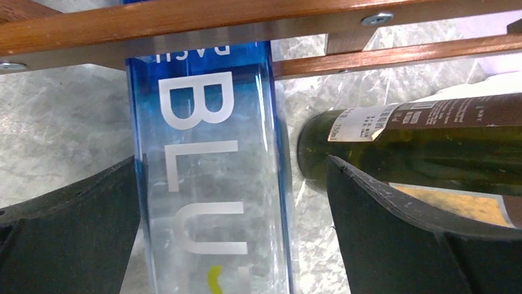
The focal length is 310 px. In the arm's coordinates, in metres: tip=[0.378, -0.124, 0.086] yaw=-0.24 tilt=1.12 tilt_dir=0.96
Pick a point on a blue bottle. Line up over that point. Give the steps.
Blue bottle: at (212, 155)
Where the gripper would land: (237, 161)
Offset right in the image: about -0.026 m
Offset up in the image: about 0.003 m
Image right, in the arm's axes = (cos(yaw), sin(yaw)) = (cos(-0.24), sin(-0.24)) = (0.971, -0.238)
Image up, in the arm's axes = (-sin(yaw), cos(yaw)) = (0.238, 0.971)
Move = offset right * image right + offset up * image up = -0.026 * (0.971, -0.238) + 0.003 * (0.238, 0.971) = (-0.025, 0.009) m
Goal = tip + move = (0.378, -0.124) + (-0.025, 0.009) = (0.353, -0.115) m
Distance to move = sqrt((-0.025)^2 + 0.009^2) = 0.027 m
Lined up already (within 0.02 m)? 0.027 >= 0.02, so no
